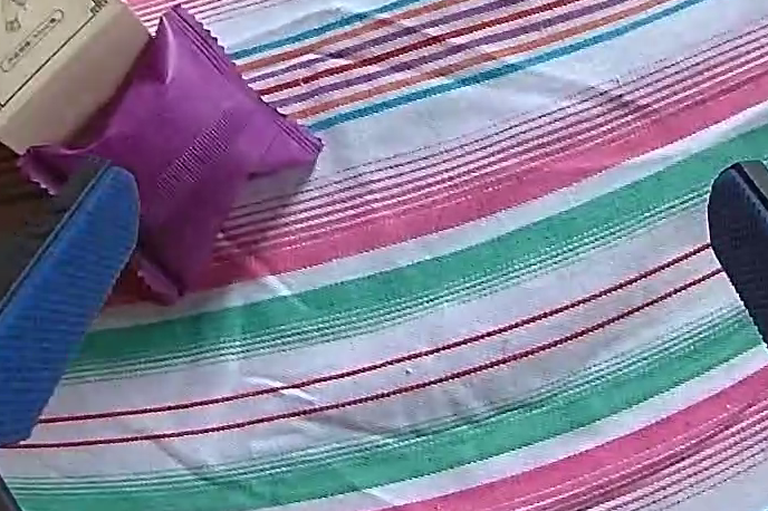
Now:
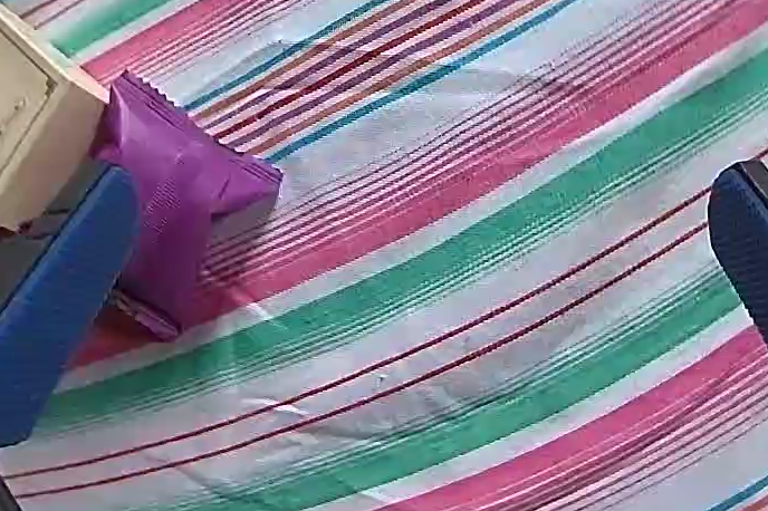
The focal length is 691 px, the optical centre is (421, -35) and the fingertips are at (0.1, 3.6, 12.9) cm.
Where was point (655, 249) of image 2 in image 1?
[699, 274]
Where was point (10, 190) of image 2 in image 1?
[28, 107]
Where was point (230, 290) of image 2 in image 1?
[246, 258]
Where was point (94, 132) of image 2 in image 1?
[131, 65]
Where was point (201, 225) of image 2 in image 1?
[235, 184]
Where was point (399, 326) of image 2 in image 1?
[432, 320]
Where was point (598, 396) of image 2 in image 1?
[626, 413]
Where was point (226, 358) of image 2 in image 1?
[231, 330]
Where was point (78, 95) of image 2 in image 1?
[127, 19]
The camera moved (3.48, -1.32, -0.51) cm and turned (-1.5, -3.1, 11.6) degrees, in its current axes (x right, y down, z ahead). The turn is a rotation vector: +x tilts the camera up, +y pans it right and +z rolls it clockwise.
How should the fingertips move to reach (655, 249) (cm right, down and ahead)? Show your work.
Match in image 1: (699, 274)
Lens distortion: too large to triangulate
Depth by eye ~ 15.9 cm
Right of the camera ~ 6.0 cm
Down from the camera ~ 7.3 cm
Offset = (right, down, depth) - fingertips = (6.0, 7.3, 15.9) - (0.1, 3.6, 12.9) = (5.9, 3.7, 3.0) cm
If I closed now, would that point be between the fingertips? no
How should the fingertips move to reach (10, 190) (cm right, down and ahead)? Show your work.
Match in image 1: (28, 107)
Lens distortion: too large to triangulate
Depth by eye ~ 16.2 cm
Right of the camera ~ -11.6 cm
Down from the camera ~ 6.3 cm
Offset = (right, down, depth) - fingertips = (-11.6, 6.3, 16.2) - (0.1, 3.6, 12.9) = (-11.7, 2.7, 3.3) cm
If I closed now, would that point be between the fingertips? no
